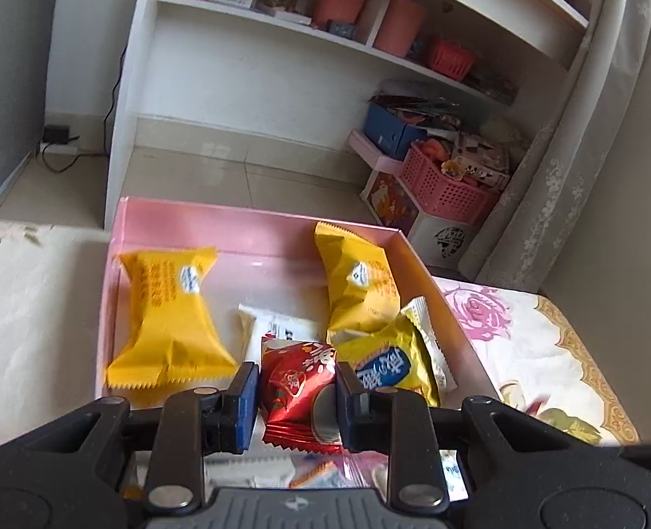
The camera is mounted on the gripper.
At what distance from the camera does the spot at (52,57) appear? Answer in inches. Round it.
The depth is 30 in.
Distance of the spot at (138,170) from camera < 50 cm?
no
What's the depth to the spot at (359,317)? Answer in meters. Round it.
I'd estimate 0.29 m.
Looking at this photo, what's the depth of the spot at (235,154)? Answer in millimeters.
Roughly 1146 mm.
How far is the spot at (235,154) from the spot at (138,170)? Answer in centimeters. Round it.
~29 cm
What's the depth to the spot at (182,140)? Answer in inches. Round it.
42 in or so.
